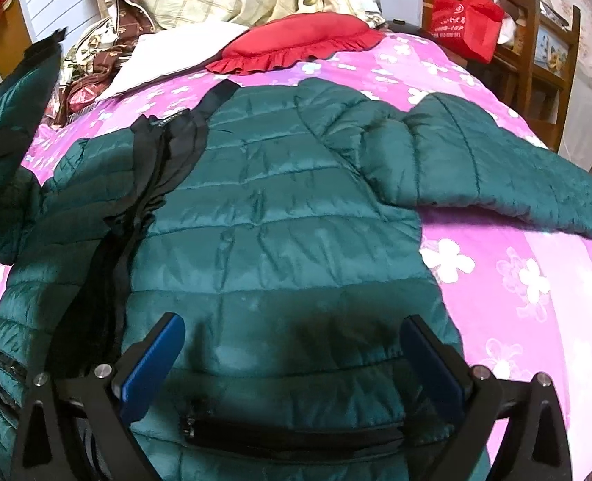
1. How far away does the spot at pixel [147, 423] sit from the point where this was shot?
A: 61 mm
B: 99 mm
B
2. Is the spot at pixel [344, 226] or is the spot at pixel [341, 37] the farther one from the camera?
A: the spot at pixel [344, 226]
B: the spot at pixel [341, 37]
B
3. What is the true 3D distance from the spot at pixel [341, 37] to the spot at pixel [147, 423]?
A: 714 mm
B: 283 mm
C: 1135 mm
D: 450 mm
A
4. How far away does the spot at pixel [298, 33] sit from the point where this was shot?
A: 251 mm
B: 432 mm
B
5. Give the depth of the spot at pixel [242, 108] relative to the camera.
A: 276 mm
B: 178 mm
A
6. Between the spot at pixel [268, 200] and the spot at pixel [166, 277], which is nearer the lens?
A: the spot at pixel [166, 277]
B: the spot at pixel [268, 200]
A
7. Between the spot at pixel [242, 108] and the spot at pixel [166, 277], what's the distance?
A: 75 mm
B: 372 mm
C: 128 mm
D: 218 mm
D
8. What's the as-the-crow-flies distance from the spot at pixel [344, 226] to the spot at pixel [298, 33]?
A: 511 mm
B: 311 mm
A
